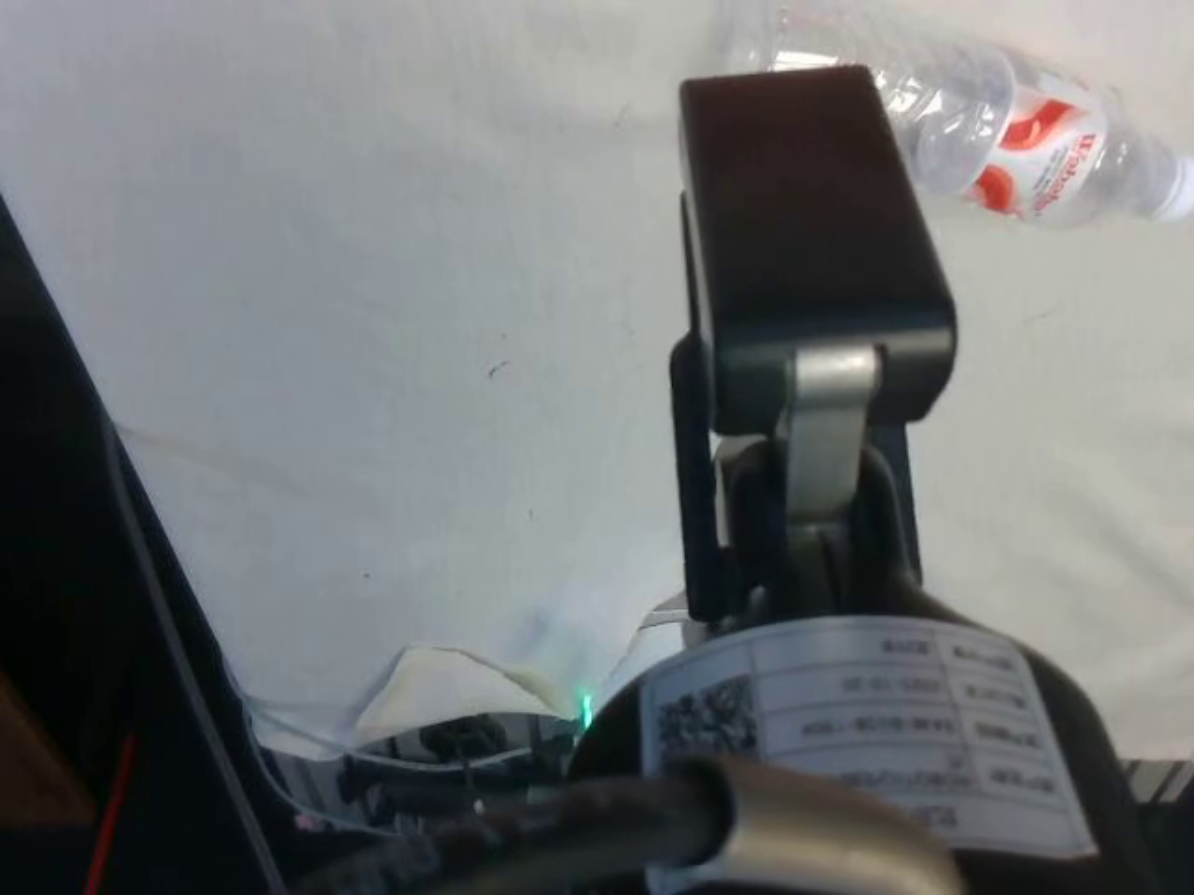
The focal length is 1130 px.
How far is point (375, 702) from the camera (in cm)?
87.6
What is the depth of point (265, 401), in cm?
66.2
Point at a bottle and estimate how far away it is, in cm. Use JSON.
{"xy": [1000, 131], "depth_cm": 47.3}
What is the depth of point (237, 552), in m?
0.76
